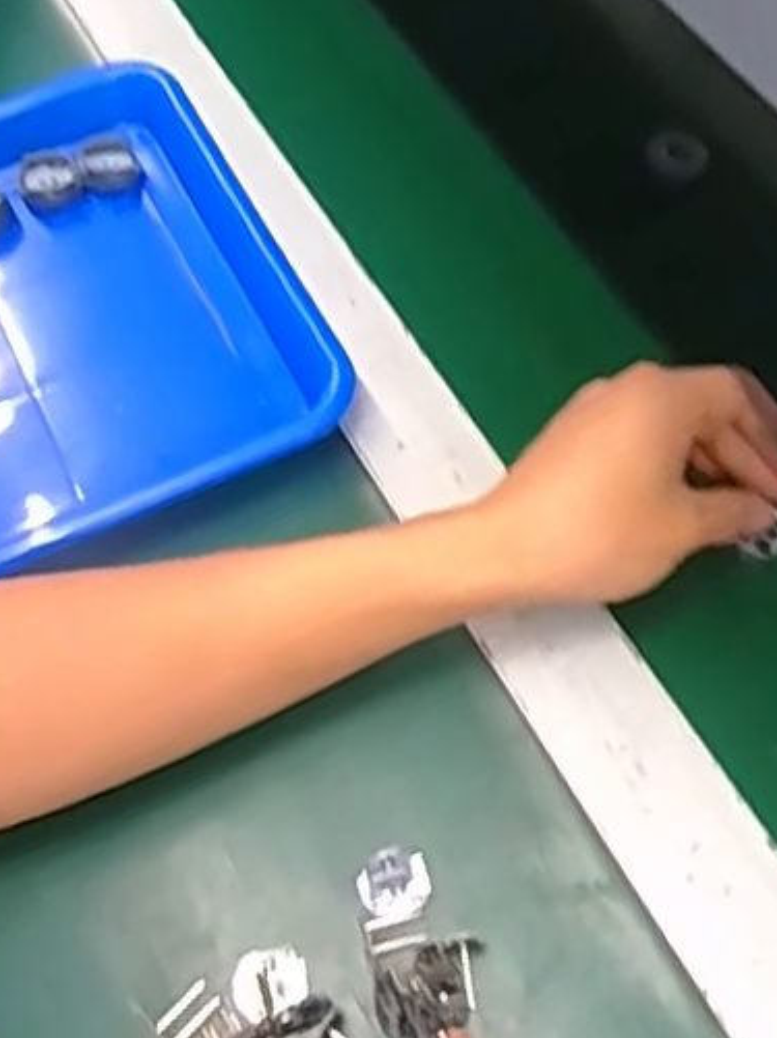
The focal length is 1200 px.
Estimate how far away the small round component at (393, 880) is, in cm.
40.9
